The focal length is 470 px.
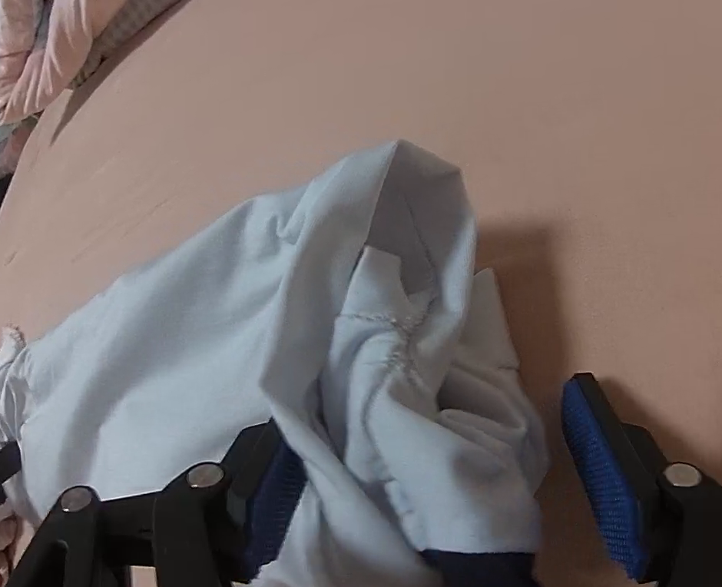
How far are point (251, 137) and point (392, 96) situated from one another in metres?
0.106

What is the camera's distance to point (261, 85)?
30.0cm

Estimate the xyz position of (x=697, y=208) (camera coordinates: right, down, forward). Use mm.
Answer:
(101, -25, 117)

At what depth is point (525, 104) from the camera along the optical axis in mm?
168

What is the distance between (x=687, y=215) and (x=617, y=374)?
0.177ft

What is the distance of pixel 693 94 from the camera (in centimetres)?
12.6

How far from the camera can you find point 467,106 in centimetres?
18.5

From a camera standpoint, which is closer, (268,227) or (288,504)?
(288,504)

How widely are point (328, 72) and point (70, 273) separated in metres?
0.345

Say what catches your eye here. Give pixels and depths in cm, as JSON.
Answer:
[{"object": "crumpled light blue garment", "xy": [236, 339], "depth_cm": 13.8}]

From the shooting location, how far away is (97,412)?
17.3cm

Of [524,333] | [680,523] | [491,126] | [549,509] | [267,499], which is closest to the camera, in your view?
[680,523]

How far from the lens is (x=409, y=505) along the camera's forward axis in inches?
3.34

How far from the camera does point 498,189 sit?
163mm

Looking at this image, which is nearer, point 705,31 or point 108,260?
point 705,31

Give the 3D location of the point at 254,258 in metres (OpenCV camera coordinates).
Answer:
(-0.032, -0.010, 0.139)

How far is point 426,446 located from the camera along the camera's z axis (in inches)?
3.33

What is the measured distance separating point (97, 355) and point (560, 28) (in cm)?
23.7
